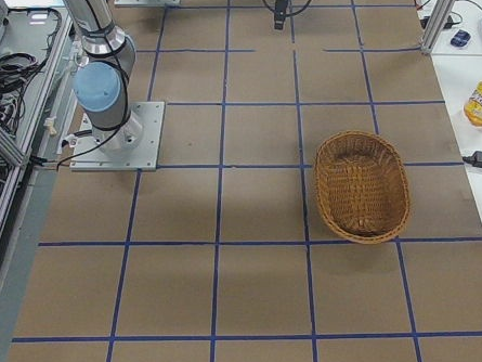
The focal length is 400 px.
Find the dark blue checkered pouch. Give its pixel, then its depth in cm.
(460, 38), 152.3 cm
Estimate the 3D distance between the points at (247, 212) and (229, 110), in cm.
37.5
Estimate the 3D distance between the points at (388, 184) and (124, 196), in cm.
74.9
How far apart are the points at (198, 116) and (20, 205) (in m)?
1.318
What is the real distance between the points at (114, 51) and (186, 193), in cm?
43.1
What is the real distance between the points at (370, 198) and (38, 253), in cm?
90.9
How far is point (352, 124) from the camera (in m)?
1.256
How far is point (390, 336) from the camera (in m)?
0.943
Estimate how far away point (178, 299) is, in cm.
99.1
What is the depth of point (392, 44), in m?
1.432
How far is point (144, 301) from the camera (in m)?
0.989
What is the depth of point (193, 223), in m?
1.090
